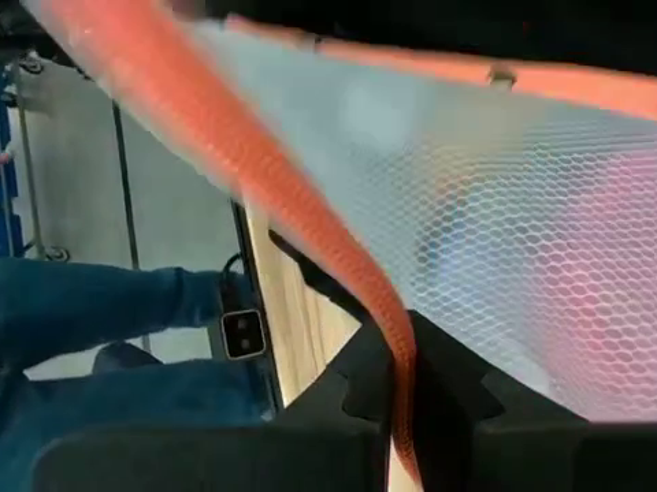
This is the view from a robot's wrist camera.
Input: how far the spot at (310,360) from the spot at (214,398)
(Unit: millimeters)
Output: 589 mm
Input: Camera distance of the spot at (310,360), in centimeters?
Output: 41.4 cm
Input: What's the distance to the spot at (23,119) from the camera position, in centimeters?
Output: 330.0 cm
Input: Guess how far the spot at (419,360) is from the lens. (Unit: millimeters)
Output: 80 mm
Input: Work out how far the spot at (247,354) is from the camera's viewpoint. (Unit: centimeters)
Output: 42.1 cm
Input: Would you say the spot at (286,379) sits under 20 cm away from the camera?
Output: no
